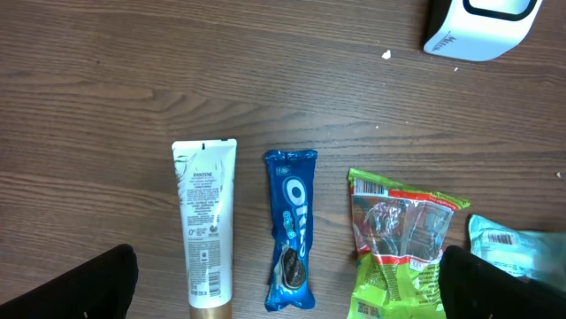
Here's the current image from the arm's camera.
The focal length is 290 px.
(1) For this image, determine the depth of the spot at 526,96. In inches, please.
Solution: 14.2 inches
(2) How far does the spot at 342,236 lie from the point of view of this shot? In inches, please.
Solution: 14.3 inches
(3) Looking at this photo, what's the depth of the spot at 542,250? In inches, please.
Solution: 14.3 inches
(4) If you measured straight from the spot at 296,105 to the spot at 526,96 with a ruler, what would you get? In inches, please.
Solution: 11.5 inches
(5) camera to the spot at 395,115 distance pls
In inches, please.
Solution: 14.1 inches
